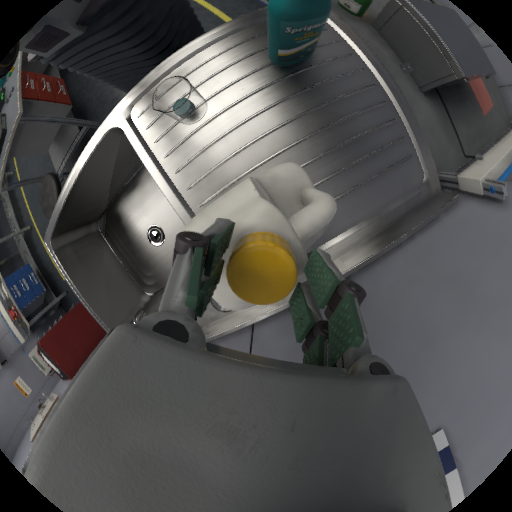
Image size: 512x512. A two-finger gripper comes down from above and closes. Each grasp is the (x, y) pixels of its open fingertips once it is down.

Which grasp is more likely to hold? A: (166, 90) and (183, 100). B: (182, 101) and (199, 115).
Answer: B

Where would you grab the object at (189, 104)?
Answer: [[174, 126], [205, 86]]

